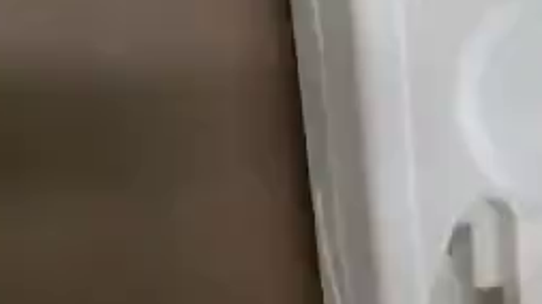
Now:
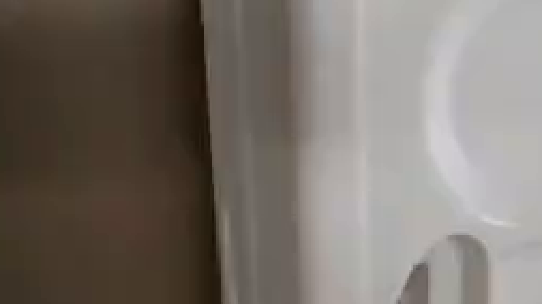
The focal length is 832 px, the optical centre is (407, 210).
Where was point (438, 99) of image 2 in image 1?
[469, 99]
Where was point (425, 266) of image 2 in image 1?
[467, 225]
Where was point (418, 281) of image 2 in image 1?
[463, 236]
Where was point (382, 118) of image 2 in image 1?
[428, 115]
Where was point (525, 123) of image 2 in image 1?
[540, 113]
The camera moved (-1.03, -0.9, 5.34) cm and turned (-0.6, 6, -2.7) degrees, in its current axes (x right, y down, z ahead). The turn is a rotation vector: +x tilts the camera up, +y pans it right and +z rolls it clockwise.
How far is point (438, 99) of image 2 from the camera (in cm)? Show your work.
In image 1: (469, 99)
Lens distortion: small
Corrected for the turn = (469, 99) rotated by (0.6, -6, 2.7) degrees = (387, 91)
Parallax in x = 387 - 438 = -51 px
Pixels from centre = 387 - 407 = -20 px
Depth = (focal length * move right - pixels from centre * move ahead) / parallax = (832 * (-1.03) - (-20) * 5.34) / (-51) = (-856.96 - (-106.8)) / (-51) = -750.16 / (-51) = 14.7 cm
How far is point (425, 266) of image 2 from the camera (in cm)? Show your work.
In image 1: (467, 225)
Lens distortion: small
Corrected for the turn = (467, 225) rotated by (0.6, -6, 2.7) degrees = (379, 217)
Parallax in y = 217 - 266 = -49 px
Pixels from centre = 217 - 210 = 7 px
Depth = (focal length * move down - pixels from centre * move ahead) / parallax = (832 * (-0.9) - 7 * 5.34) / (-49) = (-748.8 - 37.38) / (-49) = -786.18 / (-49) = 16.0 cm
